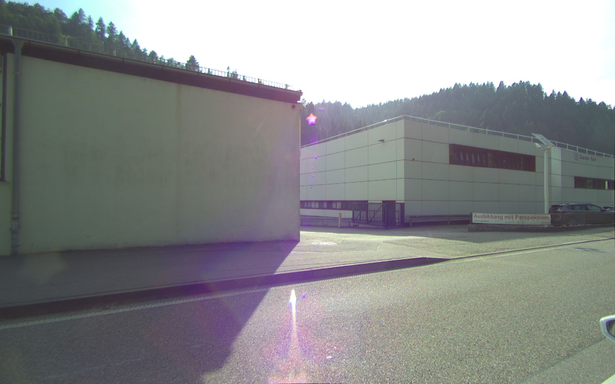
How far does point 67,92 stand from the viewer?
6702 millimetres

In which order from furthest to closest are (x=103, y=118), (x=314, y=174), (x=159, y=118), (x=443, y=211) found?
(x=314, y=174)
(x=443, y=211)
(x=159, y=118)
(x=103, y=118)

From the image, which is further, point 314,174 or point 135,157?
point 314,174

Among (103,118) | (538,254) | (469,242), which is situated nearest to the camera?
(103,118)

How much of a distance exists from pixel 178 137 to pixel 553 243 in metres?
11.8

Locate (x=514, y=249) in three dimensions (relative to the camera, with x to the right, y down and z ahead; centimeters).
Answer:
(578, 148, 889)

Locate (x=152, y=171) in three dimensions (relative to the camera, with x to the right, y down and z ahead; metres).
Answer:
(-3.73, -0.52, 7.49)

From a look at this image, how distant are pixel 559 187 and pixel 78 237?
40895mm

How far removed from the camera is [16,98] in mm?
6258

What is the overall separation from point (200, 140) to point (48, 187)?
3.24 meters

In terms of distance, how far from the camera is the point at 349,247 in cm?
800

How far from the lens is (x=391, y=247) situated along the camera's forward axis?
8.23 m

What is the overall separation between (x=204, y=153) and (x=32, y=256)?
13.0ft

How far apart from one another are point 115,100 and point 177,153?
5.60 ft

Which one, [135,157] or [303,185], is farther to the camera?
[303,185]

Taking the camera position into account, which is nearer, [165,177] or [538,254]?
[165,177]

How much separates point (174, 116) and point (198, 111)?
596 mm

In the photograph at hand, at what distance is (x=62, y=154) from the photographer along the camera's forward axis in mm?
6644

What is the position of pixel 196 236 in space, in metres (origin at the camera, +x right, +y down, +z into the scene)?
(-2.88, 1.04, 8.01)

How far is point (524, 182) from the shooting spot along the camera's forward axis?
28.8 metres

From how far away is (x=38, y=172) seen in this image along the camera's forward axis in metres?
6.44

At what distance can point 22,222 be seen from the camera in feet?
20.7

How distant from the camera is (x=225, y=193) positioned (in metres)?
8.40
